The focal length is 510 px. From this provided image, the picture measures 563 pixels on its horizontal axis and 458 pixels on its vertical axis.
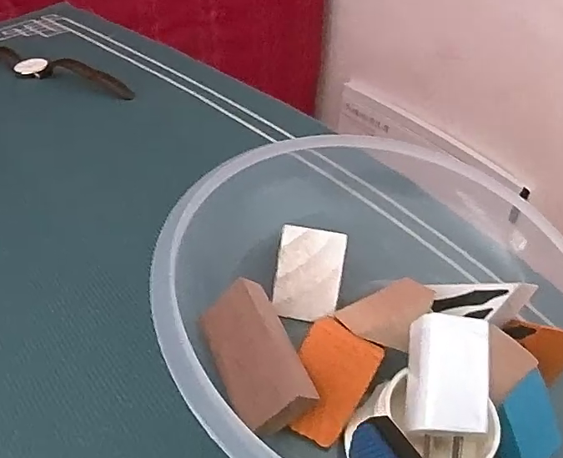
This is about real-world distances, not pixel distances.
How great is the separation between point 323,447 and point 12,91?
35.4cm

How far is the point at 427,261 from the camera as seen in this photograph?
0.281 m

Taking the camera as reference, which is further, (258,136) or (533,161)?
(533,161)

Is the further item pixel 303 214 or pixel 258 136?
pixel 258 136

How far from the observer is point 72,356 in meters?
0.200

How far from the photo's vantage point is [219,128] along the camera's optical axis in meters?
0.354

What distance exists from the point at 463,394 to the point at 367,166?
0.161 meters

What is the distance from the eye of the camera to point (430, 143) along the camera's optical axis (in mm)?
875

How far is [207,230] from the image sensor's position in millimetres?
237

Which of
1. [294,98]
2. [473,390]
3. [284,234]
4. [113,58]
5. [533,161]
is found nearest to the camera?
[473,390]

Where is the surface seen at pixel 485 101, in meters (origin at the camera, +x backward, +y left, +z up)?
(-0.780, -0.340, 0.205)

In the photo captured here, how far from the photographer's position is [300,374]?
0.181 metres

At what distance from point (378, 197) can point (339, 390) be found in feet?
0.492

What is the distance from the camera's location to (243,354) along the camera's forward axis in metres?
0.192

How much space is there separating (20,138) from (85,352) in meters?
0.189

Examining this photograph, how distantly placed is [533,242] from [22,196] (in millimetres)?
297

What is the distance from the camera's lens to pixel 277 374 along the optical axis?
0.180 metres

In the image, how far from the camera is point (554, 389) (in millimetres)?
227

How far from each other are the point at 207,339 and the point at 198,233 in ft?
0.167

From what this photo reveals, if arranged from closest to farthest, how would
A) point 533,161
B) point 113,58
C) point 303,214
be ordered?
point 303,214 < point 113,58 < point 533,161

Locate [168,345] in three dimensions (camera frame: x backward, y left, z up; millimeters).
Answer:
(-173, 39, -40)

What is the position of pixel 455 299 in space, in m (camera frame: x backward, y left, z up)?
(-0.223, -0.079, -0.029)

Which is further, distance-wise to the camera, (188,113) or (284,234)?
(188,113)
